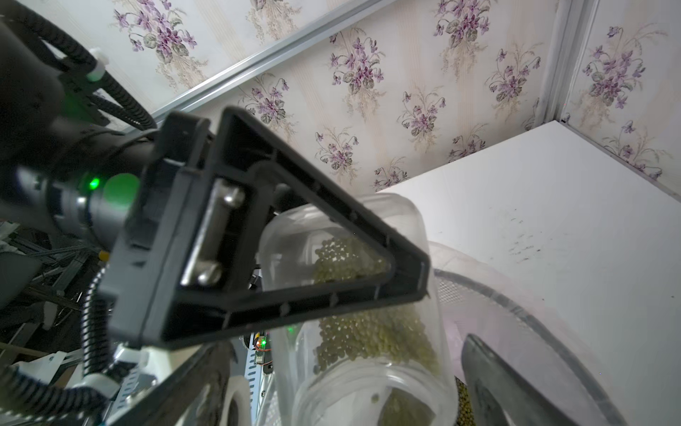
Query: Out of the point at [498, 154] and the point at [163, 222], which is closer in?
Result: Between the point at [498, 154] and the point at [163, 222], the one closer to the camera is the point at [163, 222].
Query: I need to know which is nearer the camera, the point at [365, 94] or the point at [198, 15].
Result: Weighing the point at [365, 94] against the point at [198, 15] for camera distance, the nearer is the point at [198, 15].
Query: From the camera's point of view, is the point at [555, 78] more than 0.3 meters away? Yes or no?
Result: yes
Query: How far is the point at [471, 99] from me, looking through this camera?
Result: Along the camera's viewing axis, the point at [471, 99] is 0.593 meters out.
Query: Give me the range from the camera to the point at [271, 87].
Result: The point at [271, 87] has a depth from the camera of 0.522 meters.
